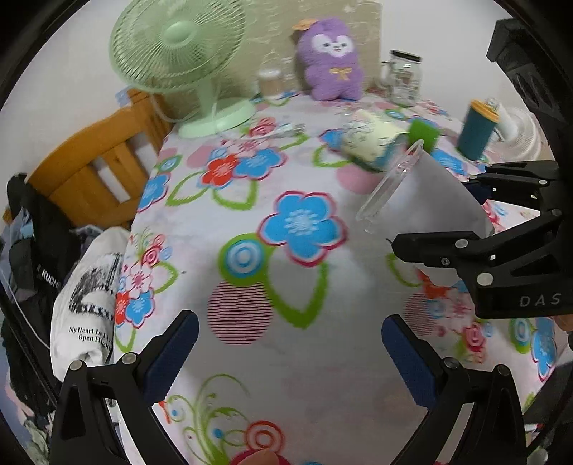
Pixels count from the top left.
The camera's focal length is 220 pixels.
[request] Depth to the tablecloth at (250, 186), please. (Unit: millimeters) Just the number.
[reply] 257
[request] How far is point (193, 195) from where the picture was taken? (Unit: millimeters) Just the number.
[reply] 261
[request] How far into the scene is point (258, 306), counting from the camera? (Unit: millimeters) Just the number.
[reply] 177
